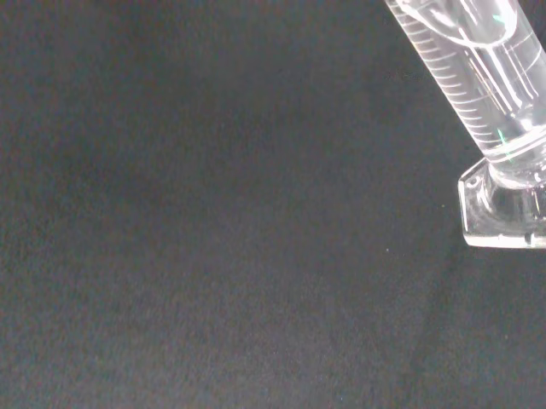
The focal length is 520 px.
Prompt: Distance of the surface at x=11, y=271 from the lens, in centimeters?
Response: 25.2 centimeters from the camera.

Prompt: please estimate depth for the surface at x=122, y=40
(Unit: centimeters)
Response: The depth is 26.0 centimeters.

Prompt: What's the z-distance of the surface at x=227, y=62 from the camera, in centimeters?
Response: I'd estimate 26.4 centimeters.

Prompt: Estimate the camera's range to the surface at x=328, y=354. (Unit: centimeters)
Response: Roughly 26.5 centimeters from the viewpoint.

Prompt: How far is the surface at x=337, y=367 from where the picture was taken, in centimeters?
Response: The camera is 26.5 centimeters from the surface at x=337, y=367.

Prompt: What's the straight distance from the surface at x=122, y=40 over to the surface at x=494, y=304, in centimeters?
Response: Roughly 23.2 centimeters.

Prompt: Estimate how far from the lens the surface at x=256, y=226 is. (Unit: centimeters)
Response: About 26.3 centimeters.

